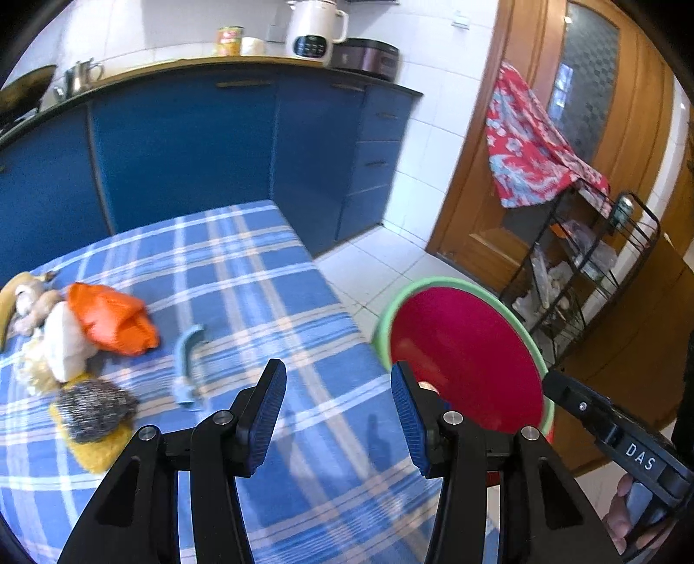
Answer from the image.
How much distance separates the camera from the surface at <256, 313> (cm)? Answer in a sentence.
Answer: The distance between the camera and the surface at <256, 313> comes out to 23.4 cm.
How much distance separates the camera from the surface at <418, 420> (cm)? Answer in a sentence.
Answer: The distance between the camera and the surface at <418, 420> comes out to 7.8 cm.
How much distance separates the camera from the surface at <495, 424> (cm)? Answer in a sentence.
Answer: The distance between the camera and the surface at <495, 424> comes out to 32.5 cm.
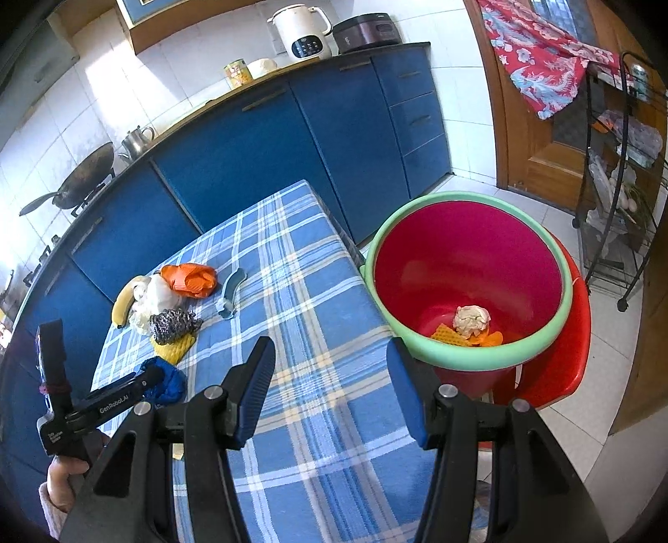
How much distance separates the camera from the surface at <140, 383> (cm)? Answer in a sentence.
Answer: The distance between the camera and the surface at <140, 383> comes out to 18.6 cm.
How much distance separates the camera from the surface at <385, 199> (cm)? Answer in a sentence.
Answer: The distance between the camera and the surface at <385, 199> comes out to 107.4 cm.
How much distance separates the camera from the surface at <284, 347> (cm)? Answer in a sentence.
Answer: The distance between the camera and the surface at <284, 347> comes out to 23.0 cm.
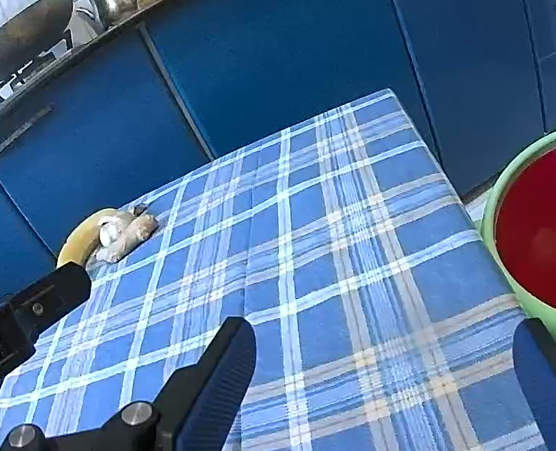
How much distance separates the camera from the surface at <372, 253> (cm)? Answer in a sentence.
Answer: The distance between the camera and the surface at <372, 253> comes out to 32.1 cm.
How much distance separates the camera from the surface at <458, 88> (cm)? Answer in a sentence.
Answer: The distance between the camera and the surface at <458, 88> comes out to 92.7 cm.
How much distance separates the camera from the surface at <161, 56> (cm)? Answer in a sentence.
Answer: The distance between the camera and the surface at <161, 56> comes out to 71.7 cm.
